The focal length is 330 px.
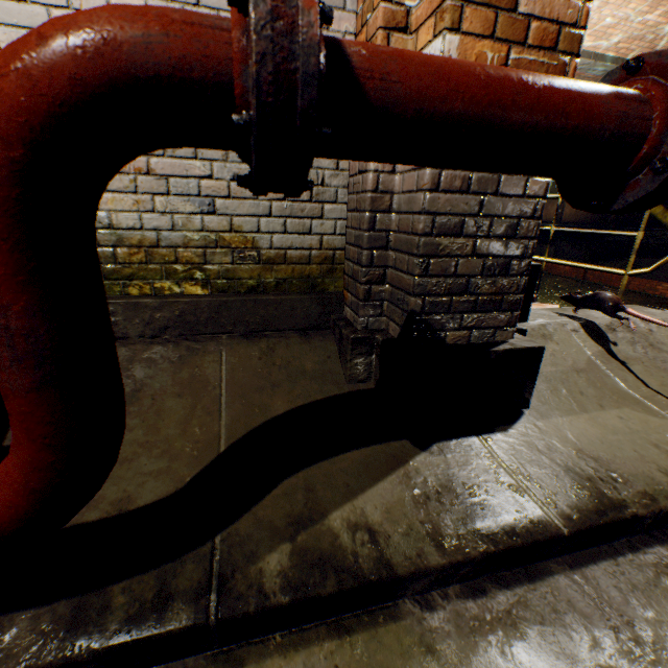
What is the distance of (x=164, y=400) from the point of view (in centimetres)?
166

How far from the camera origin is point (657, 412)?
1.99m

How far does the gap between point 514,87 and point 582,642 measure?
5.12 feet

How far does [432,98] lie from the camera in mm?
683

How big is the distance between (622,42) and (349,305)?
945 cm

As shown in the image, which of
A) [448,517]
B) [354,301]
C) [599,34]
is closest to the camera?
[448,517]

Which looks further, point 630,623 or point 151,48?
point 630,623

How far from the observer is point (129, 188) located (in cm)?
176

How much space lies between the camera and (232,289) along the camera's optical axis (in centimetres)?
207

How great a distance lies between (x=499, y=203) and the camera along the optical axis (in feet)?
5.13

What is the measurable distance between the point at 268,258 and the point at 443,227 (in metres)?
1.05

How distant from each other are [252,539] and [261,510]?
0.11m

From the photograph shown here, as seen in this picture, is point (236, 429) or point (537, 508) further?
point (236, 429)

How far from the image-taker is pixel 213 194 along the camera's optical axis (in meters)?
1.87

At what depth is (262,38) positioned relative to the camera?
51 cm

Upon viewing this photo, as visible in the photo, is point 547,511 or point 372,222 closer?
point 547,511

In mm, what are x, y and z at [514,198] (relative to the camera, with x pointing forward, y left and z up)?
(1575, -849, 637)

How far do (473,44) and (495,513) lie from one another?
1835mm

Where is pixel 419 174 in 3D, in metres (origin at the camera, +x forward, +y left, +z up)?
(1.49, -0.38, 0.71)

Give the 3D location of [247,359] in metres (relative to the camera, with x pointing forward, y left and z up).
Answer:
(1.90, 0.49, -0.15)

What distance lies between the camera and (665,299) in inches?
431

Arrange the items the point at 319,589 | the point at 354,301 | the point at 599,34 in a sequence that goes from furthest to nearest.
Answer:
the point at 599,34 > the point at 354,301 > the point at 319,589

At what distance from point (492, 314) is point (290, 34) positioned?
1582 millimetres
